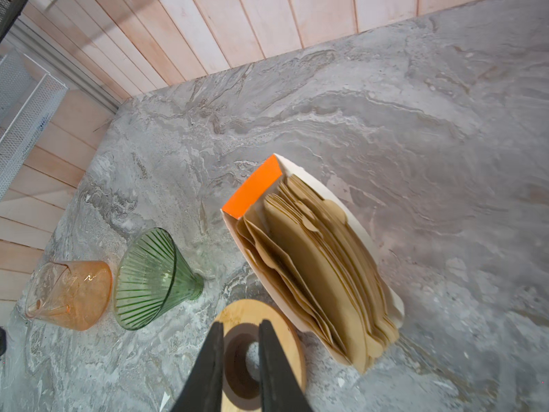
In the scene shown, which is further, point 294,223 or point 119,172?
point 119,172

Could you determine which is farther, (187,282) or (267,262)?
(187,282)

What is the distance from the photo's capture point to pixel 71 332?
356 millimetres

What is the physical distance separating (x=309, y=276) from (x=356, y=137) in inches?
6.79

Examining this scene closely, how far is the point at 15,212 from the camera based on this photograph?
51.1 centimetres

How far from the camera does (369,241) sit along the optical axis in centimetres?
15.3

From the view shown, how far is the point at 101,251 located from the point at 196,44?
413 mm

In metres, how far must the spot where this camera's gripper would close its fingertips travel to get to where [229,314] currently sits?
0.14

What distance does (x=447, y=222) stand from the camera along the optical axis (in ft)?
0.69

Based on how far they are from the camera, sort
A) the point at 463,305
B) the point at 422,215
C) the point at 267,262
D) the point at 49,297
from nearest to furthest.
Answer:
the point at 267,262 < the point at 463,305 < the point at 422,215 < the point at 49,297

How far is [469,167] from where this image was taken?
0.22 m

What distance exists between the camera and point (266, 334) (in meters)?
0.09

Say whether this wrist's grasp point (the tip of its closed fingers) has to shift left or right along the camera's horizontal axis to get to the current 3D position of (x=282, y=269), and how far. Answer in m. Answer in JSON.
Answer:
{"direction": "right", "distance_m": 0.019}

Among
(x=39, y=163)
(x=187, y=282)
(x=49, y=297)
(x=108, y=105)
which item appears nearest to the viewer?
(x=187, y=282)

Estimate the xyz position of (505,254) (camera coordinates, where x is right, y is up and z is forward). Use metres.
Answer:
(0.161, -0.032, 0.191)

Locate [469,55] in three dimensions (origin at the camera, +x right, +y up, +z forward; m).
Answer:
(0.187, 0.139, 0.256)

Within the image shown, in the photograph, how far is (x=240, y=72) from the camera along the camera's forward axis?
0.42 meters

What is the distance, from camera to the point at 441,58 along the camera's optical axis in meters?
0.27

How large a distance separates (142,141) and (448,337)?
57.0 cm

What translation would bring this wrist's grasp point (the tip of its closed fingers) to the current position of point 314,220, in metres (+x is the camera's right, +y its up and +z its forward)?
(0.040, 0.040, 0.063)

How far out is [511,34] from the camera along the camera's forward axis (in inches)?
9.74

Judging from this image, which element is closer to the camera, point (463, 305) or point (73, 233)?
point (463, 305)

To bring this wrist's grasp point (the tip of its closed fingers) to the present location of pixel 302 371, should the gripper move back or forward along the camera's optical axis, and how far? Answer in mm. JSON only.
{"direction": "back", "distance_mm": 25}

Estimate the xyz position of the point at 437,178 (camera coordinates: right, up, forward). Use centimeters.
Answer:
(14.0, 2.3, 22.6)

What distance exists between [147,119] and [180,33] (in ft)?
0.68

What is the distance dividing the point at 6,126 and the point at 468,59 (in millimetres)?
844

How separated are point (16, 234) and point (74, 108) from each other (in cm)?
36.2
